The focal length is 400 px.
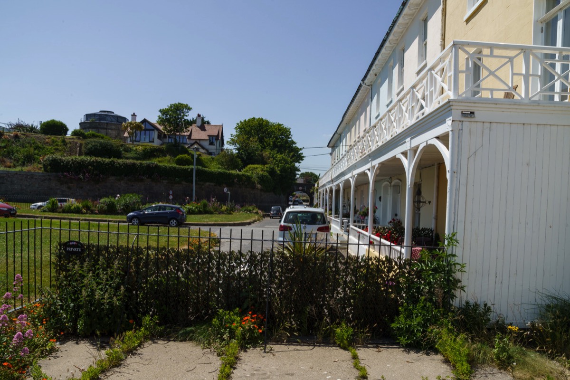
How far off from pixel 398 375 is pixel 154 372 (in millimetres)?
2697

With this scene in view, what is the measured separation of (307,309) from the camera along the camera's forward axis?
5590 millimetres

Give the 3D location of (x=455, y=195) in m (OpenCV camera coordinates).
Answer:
(2.36, 0.08, 5.54)

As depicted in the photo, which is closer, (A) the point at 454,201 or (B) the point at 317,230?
(A) the point at 454,201

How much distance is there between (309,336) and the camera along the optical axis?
18.3 ft

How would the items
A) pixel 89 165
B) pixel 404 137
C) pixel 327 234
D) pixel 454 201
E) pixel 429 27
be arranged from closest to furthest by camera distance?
pixel 454 201 < pixel 327 234 < pixel 404 137 < pixel 429 27 < pixel 89 165

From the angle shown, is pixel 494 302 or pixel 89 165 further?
pixel 89 165

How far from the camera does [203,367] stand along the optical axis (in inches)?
181

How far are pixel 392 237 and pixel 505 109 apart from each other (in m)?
5.80

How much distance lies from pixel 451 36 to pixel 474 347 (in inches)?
326

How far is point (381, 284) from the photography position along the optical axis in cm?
559

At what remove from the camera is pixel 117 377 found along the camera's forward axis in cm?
429

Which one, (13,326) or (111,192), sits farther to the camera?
(111,192)

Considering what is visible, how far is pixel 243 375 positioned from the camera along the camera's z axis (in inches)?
173

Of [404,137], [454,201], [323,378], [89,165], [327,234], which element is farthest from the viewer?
[89,165]

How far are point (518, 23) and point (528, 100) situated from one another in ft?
9.10

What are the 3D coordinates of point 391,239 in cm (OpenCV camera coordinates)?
(284, 131, 1070)

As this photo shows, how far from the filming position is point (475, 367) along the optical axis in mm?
4617

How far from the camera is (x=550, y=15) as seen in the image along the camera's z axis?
6.69 m

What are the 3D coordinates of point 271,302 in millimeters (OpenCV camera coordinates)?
(-186, 1605, 5695)

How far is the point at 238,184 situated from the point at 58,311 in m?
42.2

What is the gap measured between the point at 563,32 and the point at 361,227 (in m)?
10.9

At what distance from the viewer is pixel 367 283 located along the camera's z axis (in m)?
5.59
